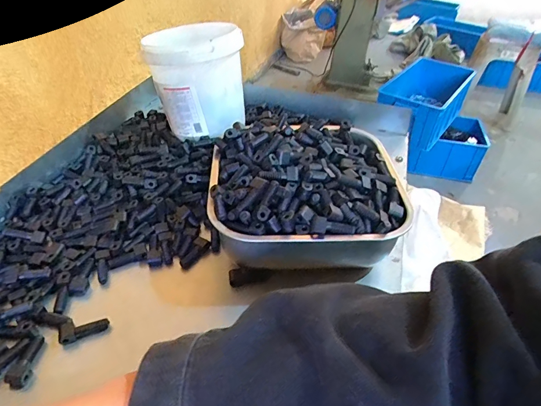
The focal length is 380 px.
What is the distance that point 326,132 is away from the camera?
41.4 cm

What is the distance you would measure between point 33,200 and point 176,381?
284mm

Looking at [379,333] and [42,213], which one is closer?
[379,333]

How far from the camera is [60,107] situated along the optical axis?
1192mm

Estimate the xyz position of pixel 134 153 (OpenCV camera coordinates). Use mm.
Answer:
(-167, -61, 464)

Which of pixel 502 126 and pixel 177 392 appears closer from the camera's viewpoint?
pixel 177 392

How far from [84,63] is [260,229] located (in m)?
1.22

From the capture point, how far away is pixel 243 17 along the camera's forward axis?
2.23 m

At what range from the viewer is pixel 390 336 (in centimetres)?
20.3

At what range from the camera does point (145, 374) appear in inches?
8.33

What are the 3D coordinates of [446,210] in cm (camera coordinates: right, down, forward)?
(73.6, 3.3, 157.7)

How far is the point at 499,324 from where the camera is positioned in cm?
19.5

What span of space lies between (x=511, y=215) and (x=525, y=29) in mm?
1061

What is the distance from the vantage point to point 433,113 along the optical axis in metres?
1.63

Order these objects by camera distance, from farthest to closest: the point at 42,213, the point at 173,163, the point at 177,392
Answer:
the point at 173,163 → the point at 42,213 → the point at 177,392

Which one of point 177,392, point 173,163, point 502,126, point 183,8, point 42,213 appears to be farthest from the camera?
point 502,126

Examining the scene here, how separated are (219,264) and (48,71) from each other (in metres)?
1.08

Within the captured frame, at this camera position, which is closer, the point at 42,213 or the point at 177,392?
the point at 177,392

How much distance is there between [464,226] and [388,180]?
137.3 centimetres

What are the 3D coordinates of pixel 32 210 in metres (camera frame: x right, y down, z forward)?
(-0.242, 0.007, 0.382)

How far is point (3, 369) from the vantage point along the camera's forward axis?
0.877 feet

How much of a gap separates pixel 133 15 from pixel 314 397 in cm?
155.6

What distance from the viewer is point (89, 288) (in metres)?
0.33
